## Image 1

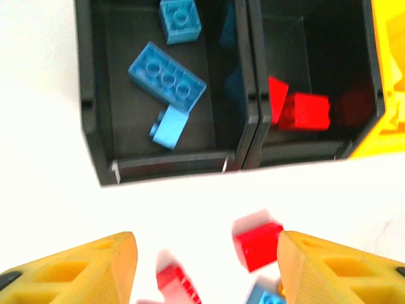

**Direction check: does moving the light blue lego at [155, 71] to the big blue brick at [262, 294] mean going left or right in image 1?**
right

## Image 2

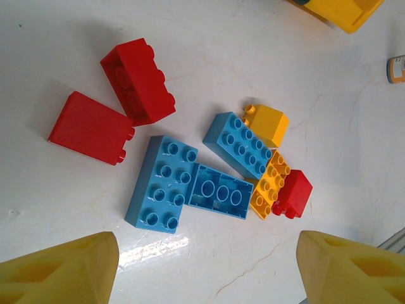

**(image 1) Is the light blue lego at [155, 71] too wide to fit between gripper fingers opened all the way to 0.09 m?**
no

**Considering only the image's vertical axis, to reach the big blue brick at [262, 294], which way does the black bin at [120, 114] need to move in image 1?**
down

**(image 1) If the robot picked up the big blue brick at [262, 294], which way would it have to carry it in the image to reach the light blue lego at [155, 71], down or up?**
up

